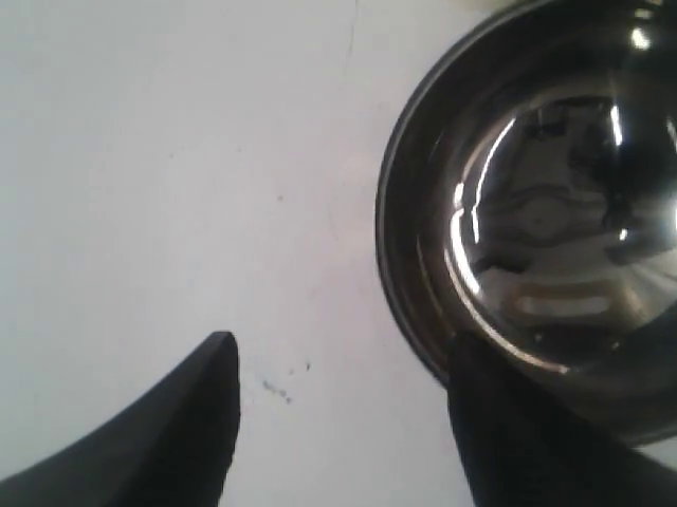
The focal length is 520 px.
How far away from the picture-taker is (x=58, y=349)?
227 mm

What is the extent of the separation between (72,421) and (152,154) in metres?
0.120

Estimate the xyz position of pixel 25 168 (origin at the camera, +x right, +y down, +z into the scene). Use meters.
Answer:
(-0.134, -0.027, 0.227)

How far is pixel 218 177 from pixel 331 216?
0.165ft

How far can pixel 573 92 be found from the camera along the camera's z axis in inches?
7.47

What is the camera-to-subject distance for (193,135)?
0.719 feet

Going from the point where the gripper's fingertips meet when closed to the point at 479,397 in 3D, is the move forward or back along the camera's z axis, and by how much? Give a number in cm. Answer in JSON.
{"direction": "back", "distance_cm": 2.4}

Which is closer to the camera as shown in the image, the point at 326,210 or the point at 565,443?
the point at 565,443

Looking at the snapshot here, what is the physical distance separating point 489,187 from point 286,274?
0.289ft

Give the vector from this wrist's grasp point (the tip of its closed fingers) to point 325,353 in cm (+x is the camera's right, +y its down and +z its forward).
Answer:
(-0.6, 1.9, 9.7)

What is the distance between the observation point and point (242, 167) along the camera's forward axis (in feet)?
0.713

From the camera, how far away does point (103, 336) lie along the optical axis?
22.5cm

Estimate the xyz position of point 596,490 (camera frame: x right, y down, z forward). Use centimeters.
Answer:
(3.0, 3.0, 6.1)

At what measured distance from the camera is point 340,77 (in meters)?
0.212

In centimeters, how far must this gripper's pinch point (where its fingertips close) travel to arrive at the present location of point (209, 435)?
3.5

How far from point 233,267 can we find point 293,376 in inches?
2.05

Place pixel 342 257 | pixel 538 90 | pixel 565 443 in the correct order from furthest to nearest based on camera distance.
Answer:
pixel 342 257 → pixel 538 90 → pixel 565 443

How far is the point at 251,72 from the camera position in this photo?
0.707ft

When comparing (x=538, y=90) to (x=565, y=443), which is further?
(x=538, y=90)

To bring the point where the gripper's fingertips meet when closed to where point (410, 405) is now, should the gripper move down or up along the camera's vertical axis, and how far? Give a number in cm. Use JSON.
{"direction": "down", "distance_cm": 4.0}

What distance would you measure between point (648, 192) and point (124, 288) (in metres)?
0.210

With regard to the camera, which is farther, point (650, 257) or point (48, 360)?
point (48, 360)

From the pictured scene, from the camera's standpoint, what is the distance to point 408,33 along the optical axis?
8.22 inches

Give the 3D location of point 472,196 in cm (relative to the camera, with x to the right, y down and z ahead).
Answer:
(5.1, -1.3, 19.8)

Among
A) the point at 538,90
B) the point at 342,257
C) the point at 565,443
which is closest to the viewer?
the point at 565,443

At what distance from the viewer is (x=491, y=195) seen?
19.7 cm

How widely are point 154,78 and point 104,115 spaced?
27 millimetres
